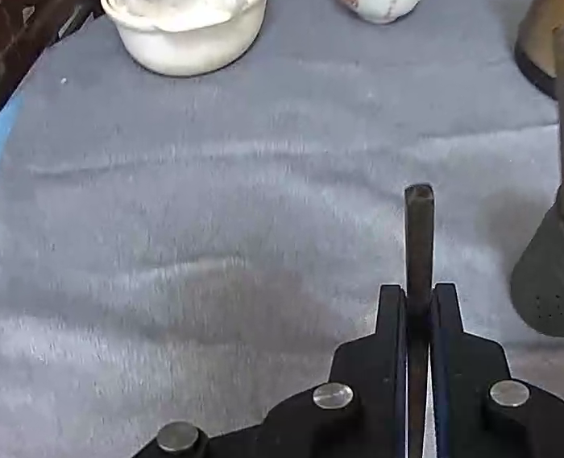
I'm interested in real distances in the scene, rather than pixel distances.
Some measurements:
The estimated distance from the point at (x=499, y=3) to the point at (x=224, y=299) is 52.4 cm.
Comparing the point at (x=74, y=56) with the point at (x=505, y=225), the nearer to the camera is the point at (x=505, y=225).
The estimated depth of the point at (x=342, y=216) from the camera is 37.7 cm.
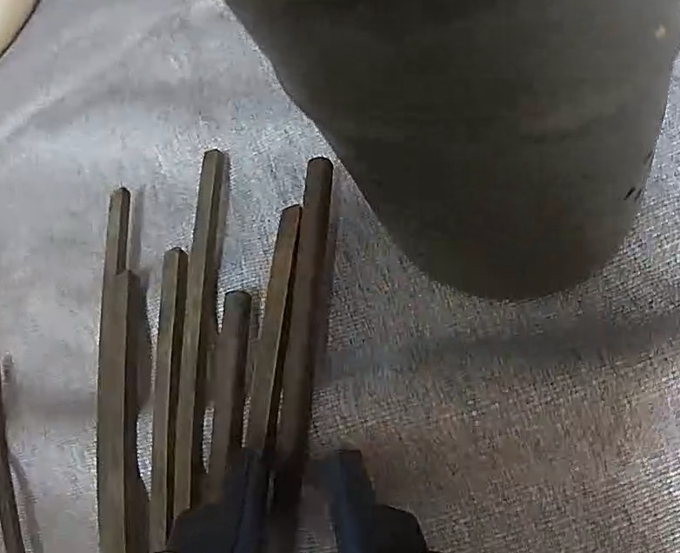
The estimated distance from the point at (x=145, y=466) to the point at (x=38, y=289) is 9.5 cm.
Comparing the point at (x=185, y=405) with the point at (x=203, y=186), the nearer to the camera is the point at (x=185, y=405).
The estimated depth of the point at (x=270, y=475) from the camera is 12.6 cm.
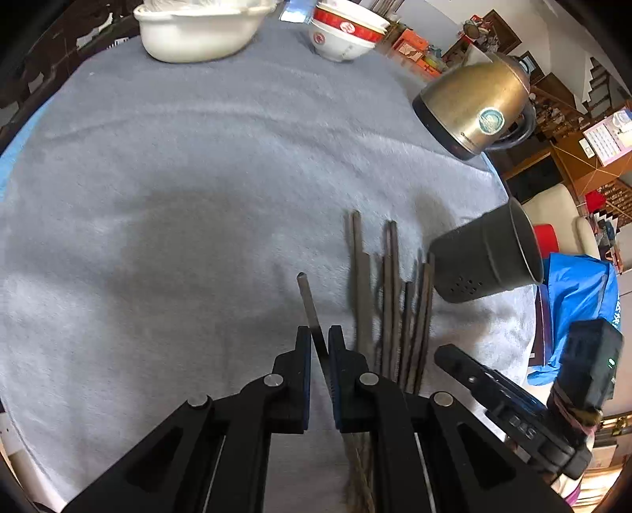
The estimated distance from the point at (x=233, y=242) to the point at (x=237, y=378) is 8.0 cm.
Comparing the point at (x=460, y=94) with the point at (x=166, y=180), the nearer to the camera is the point at (x=166, y=180).
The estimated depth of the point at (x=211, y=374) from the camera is 11.6 cm.
